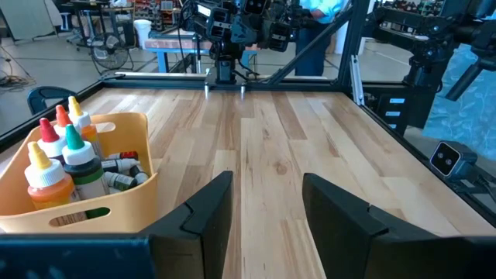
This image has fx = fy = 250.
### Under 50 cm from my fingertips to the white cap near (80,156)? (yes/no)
Yes

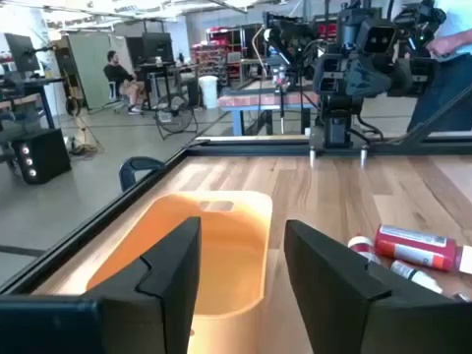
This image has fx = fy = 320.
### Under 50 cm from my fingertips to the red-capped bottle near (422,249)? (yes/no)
Yes

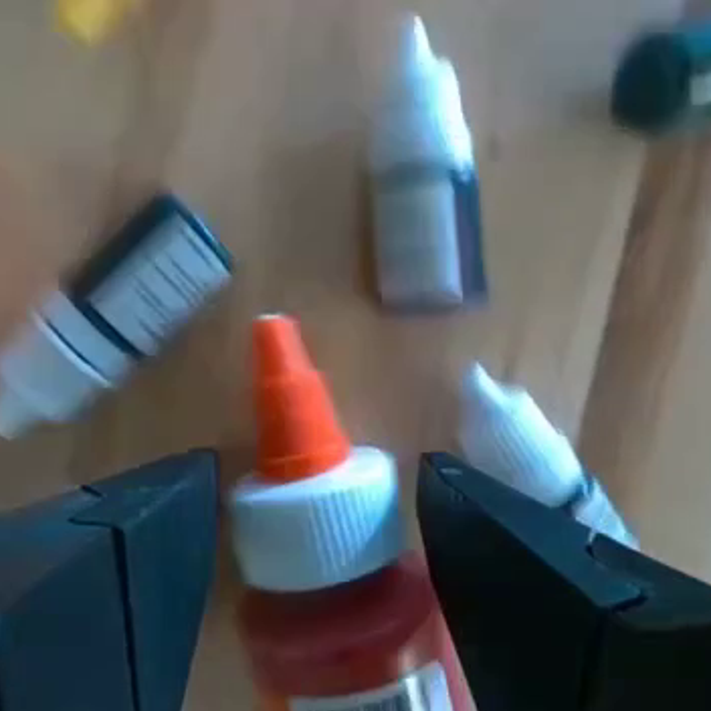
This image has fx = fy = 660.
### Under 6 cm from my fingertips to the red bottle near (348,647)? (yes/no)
Yes

